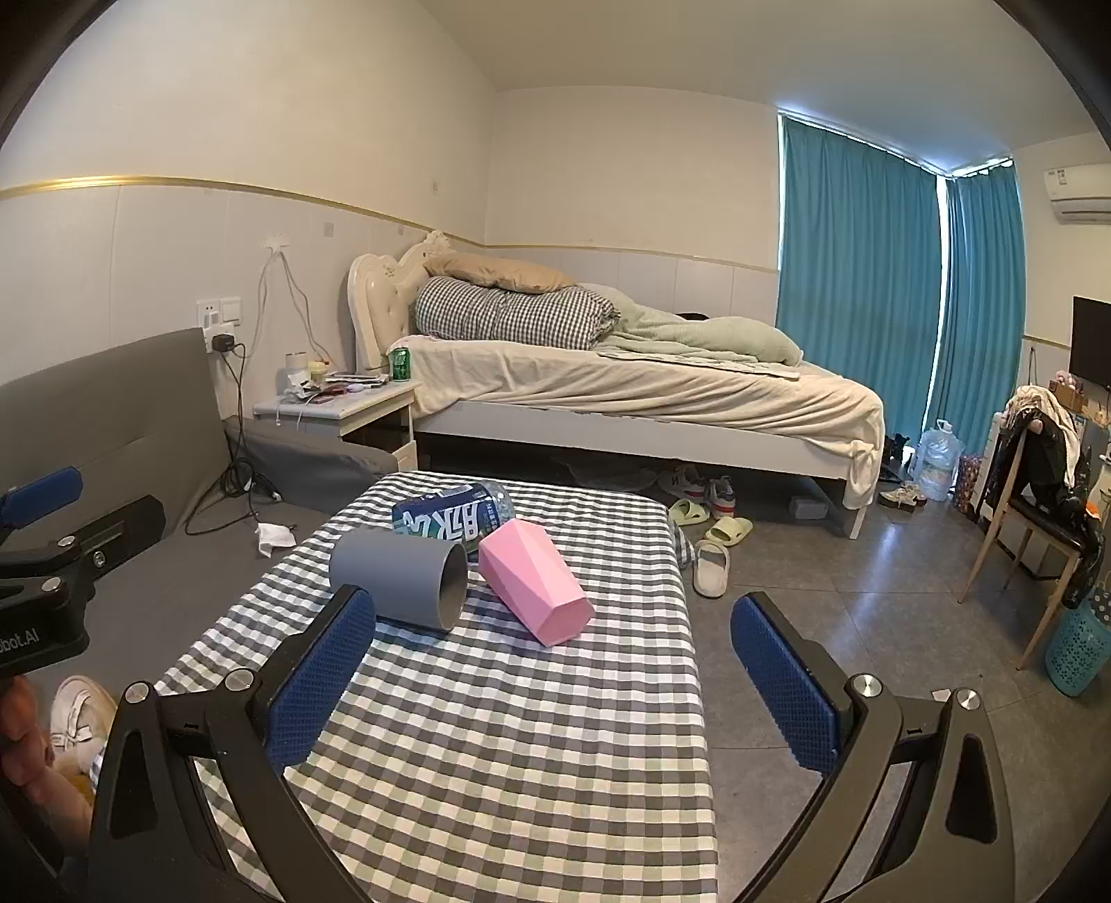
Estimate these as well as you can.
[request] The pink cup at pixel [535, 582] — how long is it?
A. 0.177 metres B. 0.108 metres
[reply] B. 0.108 metres
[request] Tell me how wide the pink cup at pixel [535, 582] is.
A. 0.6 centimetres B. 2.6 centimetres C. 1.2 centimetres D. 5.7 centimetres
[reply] D. 5.7 centimetres
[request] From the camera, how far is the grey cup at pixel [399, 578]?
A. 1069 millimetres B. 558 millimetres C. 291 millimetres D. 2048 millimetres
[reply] C. 291 millimetres
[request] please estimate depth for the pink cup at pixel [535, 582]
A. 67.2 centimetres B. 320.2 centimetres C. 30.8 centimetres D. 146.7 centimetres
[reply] C. 30.8 centimetres
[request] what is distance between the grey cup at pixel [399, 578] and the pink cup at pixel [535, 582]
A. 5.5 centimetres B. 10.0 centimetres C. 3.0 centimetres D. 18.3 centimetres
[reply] B. 10.0 centimetres
